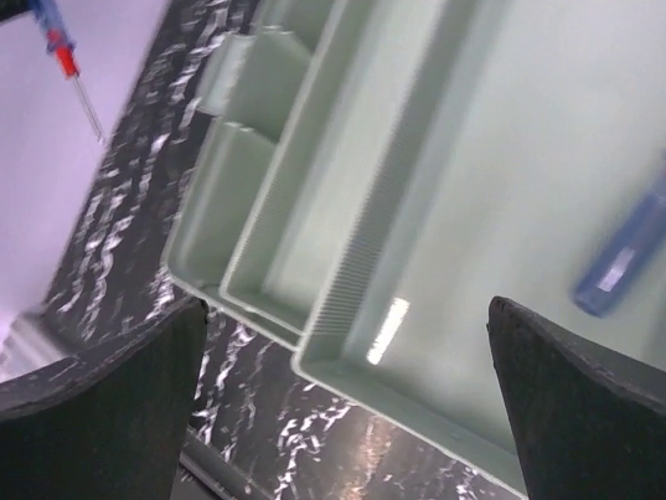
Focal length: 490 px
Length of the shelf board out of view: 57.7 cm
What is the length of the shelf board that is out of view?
The shelf board is 57.7 cm long.
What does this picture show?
A gripper with two dark fingers is over a pale green plastic tray with compartments, which sits on a black marbled surface and has a blue object inside.
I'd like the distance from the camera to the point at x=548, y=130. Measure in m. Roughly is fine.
0.24 metres
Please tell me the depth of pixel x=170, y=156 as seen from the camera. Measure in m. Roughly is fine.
0.68 metres
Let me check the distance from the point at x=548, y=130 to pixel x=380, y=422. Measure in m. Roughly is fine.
0.32 metres
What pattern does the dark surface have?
It has a marble pattern with white veins.
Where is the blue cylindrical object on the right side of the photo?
In the pale green tray
